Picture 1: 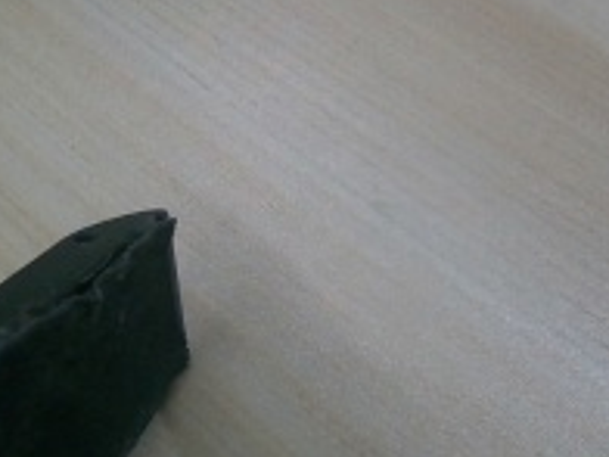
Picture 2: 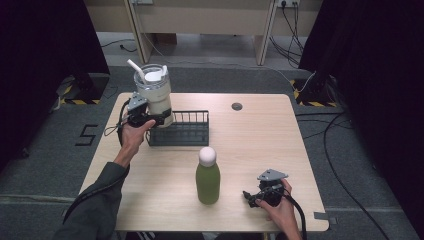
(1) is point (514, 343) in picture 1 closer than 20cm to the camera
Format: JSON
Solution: {"value": true}
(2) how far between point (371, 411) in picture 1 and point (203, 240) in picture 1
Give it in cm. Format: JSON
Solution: {"value_cm": 3.7}
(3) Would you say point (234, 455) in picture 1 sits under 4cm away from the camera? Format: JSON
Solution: {"value": false}
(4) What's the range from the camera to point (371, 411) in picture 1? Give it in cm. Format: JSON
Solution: {"value_cm": 9.5}
